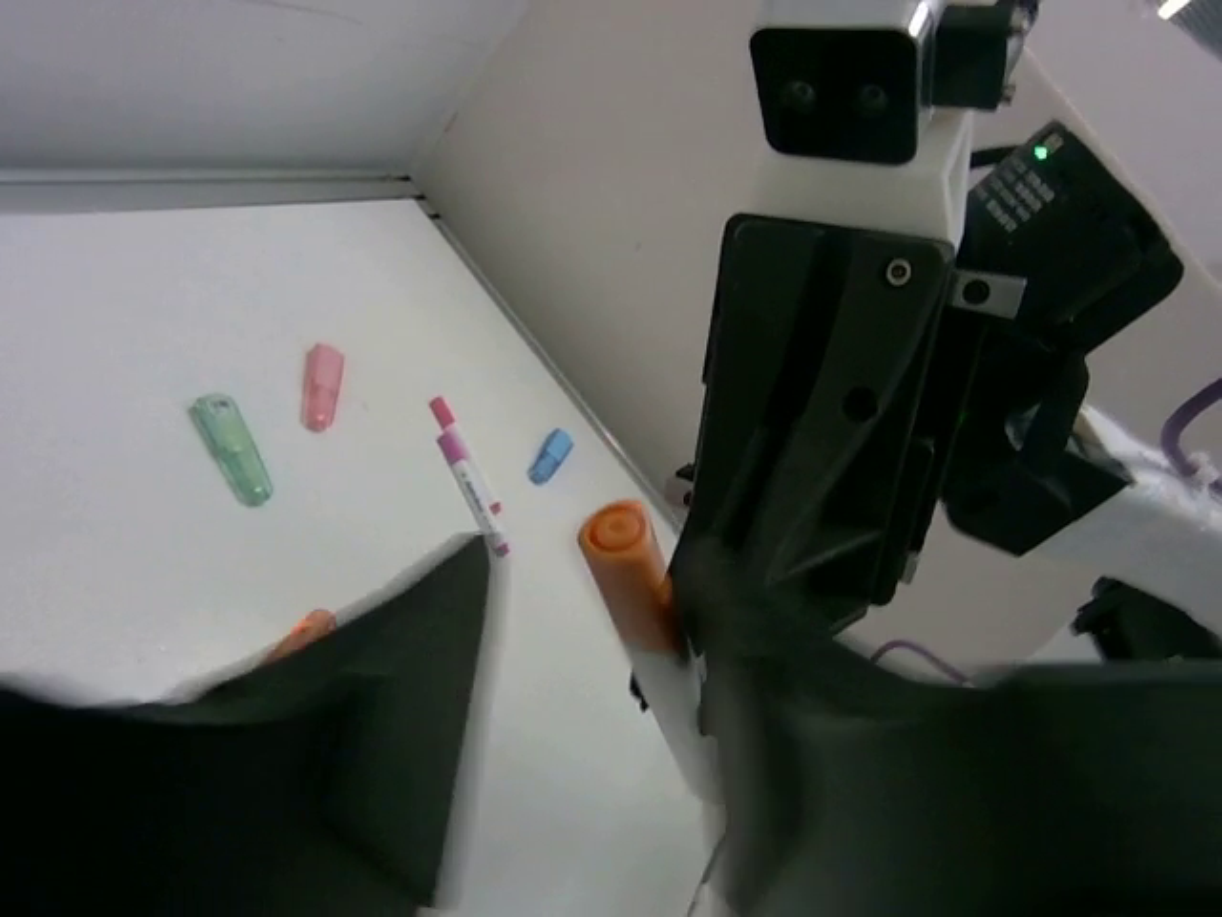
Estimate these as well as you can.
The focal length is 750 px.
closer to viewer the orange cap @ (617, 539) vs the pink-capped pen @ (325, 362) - The orange cap
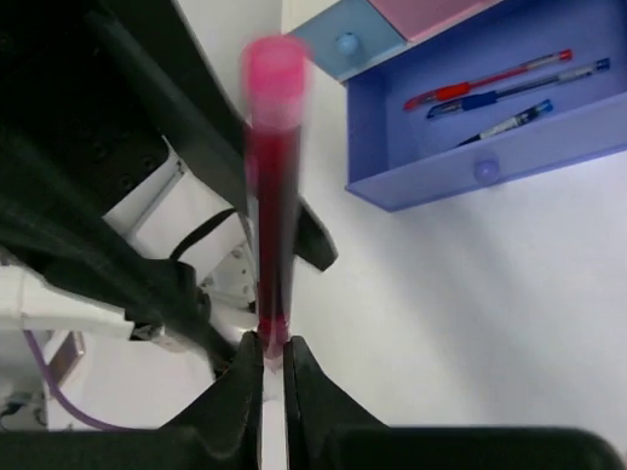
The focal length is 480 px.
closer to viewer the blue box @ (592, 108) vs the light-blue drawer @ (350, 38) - The blue box
